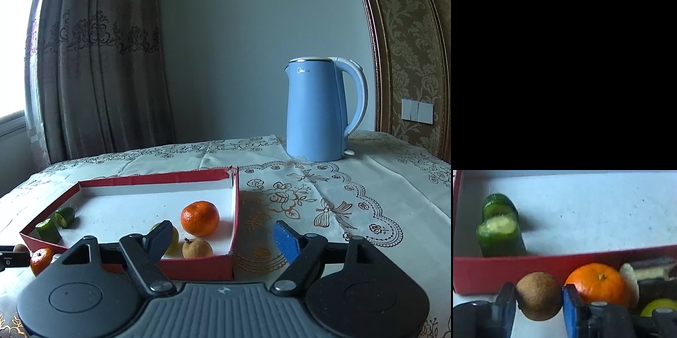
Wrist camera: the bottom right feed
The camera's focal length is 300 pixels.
Q: Does a 1 cm opening suffice to grasp the small brown fruit at pixel x=539, y=296 across its width?
A: Nope
Q: I want to know how far the small brown fruit at pixel x=539, y=296 is from the camera. Report lengths in centimeters.
A: 13.4 cm
Q: What distance is the red box at pixel x=616, y=259 from the camera at? Report lengths in centimeters.
A: 19.3 cm
